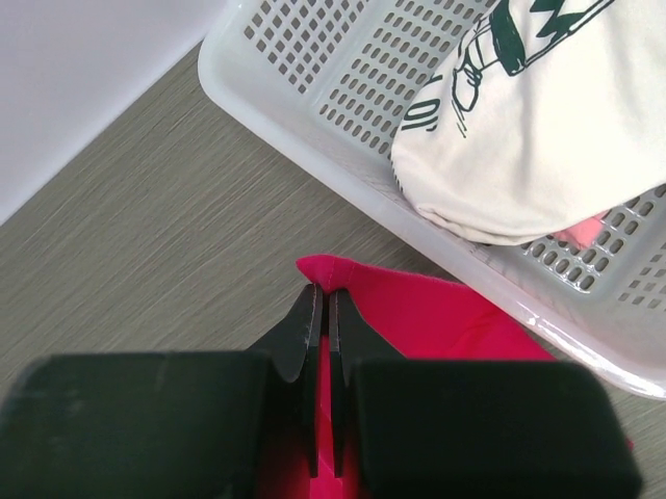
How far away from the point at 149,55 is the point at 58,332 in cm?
30.4

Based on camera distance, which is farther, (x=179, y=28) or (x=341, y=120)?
(x=179, y=28)

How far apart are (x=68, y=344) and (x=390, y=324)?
397 mm

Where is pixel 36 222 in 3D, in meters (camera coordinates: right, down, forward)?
(-0.334, -0.029, 0.453)

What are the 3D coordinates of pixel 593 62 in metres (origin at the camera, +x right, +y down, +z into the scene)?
(0.139, -0.100, 0.217)

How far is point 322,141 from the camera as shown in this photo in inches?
11.38

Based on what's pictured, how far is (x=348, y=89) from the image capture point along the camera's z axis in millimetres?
347

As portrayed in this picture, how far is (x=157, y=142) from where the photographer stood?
1.355ft

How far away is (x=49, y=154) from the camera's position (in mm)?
443

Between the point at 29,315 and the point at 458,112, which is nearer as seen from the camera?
the point at 458,112

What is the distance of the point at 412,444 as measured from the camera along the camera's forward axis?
32 millimetres

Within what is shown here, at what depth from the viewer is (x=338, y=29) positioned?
0.33m

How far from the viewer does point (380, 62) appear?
0.34 m

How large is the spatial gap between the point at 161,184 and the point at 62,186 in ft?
0.44

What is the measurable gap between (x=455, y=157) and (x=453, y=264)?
93mm

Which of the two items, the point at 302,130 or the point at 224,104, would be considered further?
the point at 302,130

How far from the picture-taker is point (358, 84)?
13.57 inches
